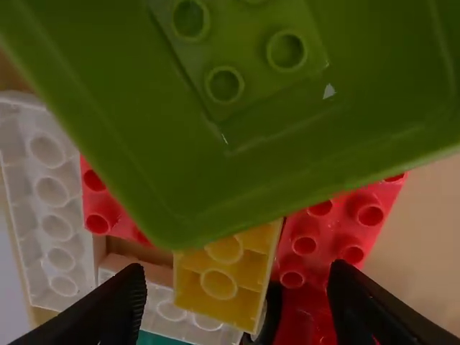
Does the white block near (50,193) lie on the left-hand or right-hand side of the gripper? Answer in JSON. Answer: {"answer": "left"}
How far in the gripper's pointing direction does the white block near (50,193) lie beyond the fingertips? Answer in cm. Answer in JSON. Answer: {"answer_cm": 2.2}
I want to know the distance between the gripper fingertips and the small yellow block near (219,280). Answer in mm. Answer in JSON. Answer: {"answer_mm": 7}
